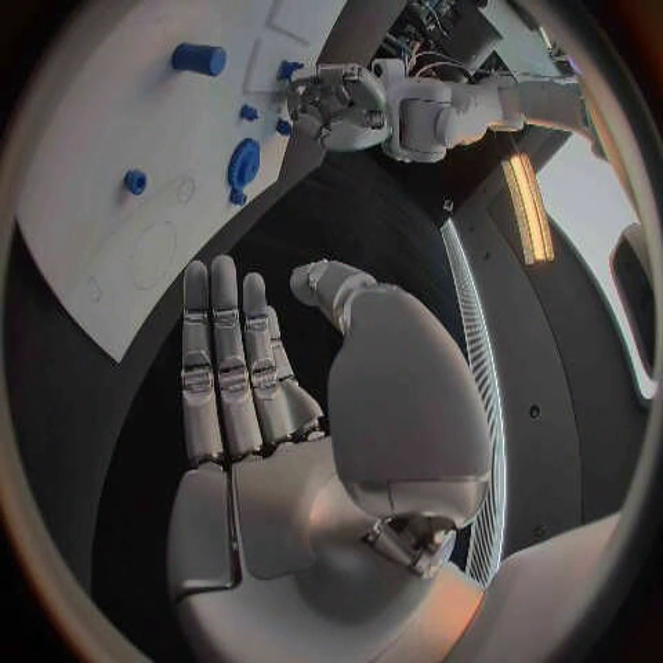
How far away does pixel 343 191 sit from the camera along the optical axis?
1.285 metres

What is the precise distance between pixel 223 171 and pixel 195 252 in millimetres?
91

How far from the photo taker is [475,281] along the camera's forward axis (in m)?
1.379

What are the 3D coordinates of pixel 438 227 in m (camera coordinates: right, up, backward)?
(1.629, 1.223, -2.248)

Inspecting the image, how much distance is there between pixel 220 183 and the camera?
0.181 metres

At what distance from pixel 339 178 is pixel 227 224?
4.653ft

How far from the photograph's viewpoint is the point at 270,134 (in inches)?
8.47

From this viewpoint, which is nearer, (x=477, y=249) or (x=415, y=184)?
(x=477, y=249)

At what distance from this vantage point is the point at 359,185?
4.823 ft

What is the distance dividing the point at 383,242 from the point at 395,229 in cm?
31.5

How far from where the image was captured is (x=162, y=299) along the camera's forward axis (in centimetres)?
17.8

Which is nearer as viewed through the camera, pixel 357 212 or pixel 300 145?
pixel 300 145

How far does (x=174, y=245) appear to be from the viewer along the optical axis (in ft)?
0.511

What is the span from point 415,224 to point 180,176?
2.131 meters

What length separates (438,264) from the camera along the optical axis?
1674 mm

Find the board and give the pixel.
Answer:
(83,207)

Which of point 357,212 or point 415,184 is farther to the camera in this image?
point 415,184

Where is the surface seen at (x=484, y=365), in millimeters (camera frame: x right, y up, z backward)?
(1122, -189, -1031)
